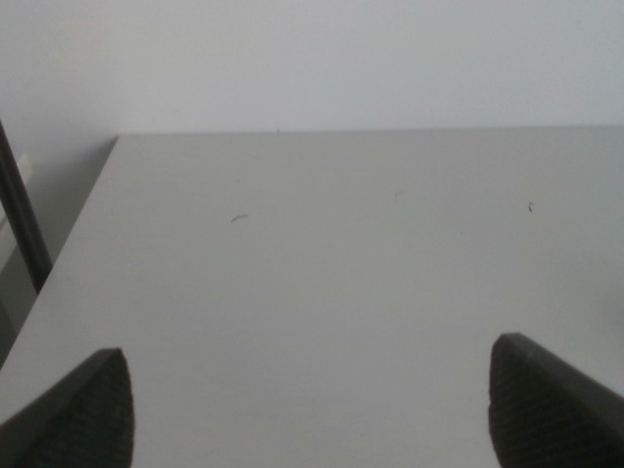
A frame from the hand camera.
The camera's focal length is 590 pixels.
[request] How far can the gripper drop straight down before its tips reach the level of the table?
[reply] ~205 millimeters.
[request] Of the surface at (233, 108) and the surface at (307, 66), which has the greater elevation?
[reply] The surface at (307, 66).
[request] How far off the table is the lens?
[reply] ~301 millimeters.
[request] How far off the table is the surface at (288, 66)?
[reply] ~76 millimeters.
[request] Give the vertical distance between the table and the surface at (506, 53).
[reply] ~86 millimeters.
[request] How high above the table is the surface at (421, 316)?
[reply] ~0 millimeters.
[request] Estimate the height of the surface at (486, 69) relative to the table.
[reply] ~70 millimeters.
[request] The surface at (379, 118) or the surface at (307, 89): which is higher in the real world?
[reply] The surface at (307, 89).
